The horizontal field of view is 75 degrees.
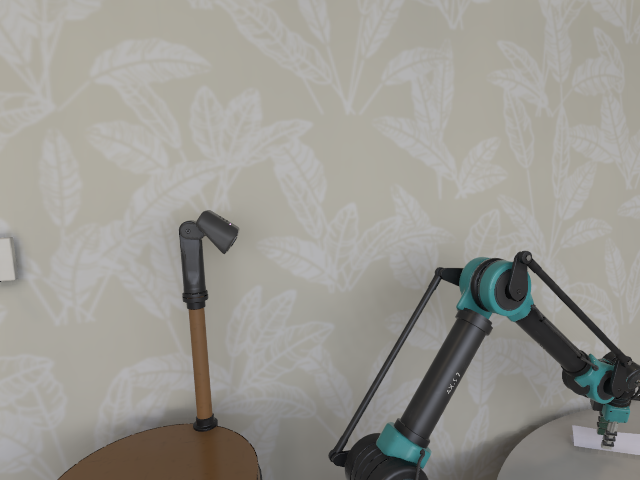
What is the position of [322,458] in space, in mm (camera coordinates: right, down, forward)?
(7, 597, 1138)

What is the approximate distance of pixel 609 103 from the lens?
4.320 feet

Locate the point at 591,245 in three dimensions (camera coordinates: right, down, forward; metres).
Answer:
(0.880, 0.018, 1.350)

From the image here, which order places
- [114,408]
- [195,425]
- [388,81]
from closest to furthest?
1. [195,425]
2. [114,408]
3. [388,81]

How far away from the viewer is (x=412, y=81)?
111.2 centimetres

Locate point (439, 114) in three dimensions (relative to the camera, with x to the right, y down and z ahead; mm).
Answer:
(328, -345, 1144)

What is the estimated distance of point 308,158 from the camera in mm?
1048

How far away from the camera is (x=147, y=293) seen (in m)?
0.966

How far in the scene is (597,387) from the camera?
3.111ft

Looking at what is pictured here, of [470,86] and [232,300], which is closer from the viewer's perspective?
[232,300]

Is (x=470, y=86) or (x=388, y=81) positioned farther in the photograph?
(x=470, y=86)

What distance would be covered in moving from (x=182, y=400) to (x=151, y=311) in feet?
0.769

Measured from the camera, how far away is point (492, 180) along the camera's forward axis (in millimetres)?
1215

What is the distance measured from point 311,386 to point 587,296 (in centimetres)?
95.8

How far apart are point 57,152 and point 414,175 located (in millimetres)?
856

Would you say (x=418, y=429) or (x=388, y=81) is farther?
(x=388, y=81)

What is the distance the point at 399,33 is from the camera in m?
1.088

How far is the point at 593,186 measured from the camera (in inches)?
52.34

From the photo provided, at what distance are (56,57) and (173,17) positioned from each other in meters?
0.258

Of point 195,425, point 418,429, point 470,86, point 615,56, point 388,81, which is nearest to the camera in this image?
point 418,429

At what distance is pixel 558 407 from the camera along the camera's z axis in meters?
1.374

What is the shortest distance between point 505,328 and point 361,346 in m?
0.477

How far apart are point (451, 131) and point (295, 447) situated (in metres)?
0.960
